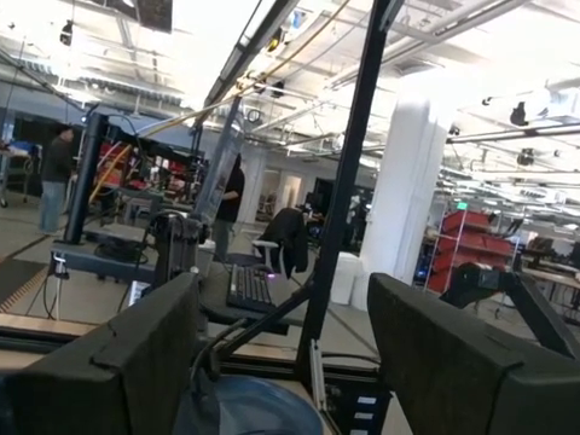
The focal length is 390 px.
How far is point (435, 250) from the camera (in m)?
5.027
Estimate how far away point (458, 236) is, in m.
5.024
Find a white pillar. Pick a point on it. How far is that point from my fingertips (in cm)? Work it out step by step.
Where the fingertips would meet: pixel (285, 290), depth ~ 11.0 cm
White pillar: pixel (423, 114), depth ~ 396.0 cm
Forward = object depth - fingertip depth = 396.0 - 11.0 = 385.0 cm
Right of the fingertips ~ 176.7 cm
Down from the fingertips ~ -111.1 cm
Total distance = sqrt(forward**2 + right**2 + down**2) = sqrt(385.0**2 + 176.7**2 + (-111.1)**2) = 437.9 cm
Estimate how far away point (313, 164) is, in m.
5.430
